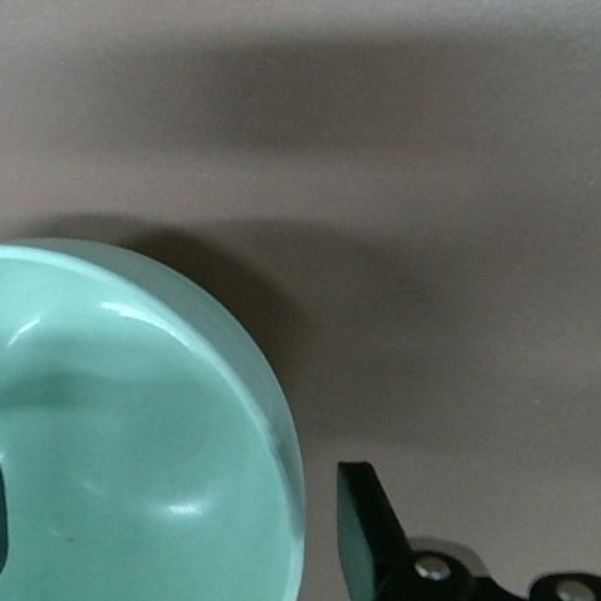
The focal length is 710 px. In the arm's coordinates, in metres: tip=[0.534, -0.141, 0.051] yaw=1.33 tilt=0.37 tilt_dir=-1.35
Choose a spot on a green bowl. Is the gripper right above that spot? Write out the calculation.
Green bowl: pixel (68, 363)
Spot straight below the gripper: (229, 395)
Gap right in the picture ≈ -0.054 m
Gap up in the picture ≈ 0.001 m
Picture right, in the arm's axes = (cos(yaw), sin(yaw)) = (cos(1.33), sin(1.33)) = (0.238, 0.971)
Picture up, in the arm's axes = (-sin(yaw), cos(yaw)) = (-0.971, 0.238)
Move = gap right · picture right + gap up · picture up = -0.054 · (0.238, 0.971) + 0.001 · (-0.971, 0.238) = (-0.014, -0.052) m
Target = tip + move = (0.534, -0.141) + (-0.014, -0.052) = (0.520, -0.193) m
Length of the move = √((-0.014)² + (-0.052)²) = 0.054 m
Lined up (within 0.02 m)? 0.054 ≥ 0.02, so no
